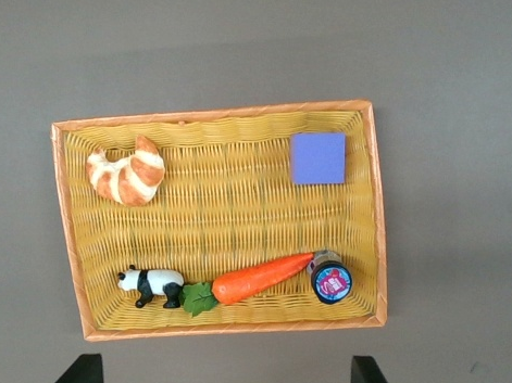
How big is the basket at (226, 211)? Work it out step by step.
True size ≈ 40.1 cm
Edges: (65, 234), (382, 211)
Size in the image = sqrt((382 - 65)^2 + (234 - 211)^2) = 318 px
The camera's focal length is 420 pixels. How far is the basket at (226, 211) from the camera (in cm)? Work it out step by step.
Depth = focal length * true size / size in the image = 420 * 40.1 / 318 = 53.0 cm
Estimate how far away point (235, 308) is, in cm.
58.5
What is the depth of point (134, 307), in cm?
59.0
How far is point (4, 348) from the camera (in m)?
0.628
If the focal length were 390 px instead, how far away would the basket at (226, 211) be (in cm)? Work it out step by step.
Depth = focal length * true size / size in the image = 390 * 40.1 / 318 = 49.2 cm
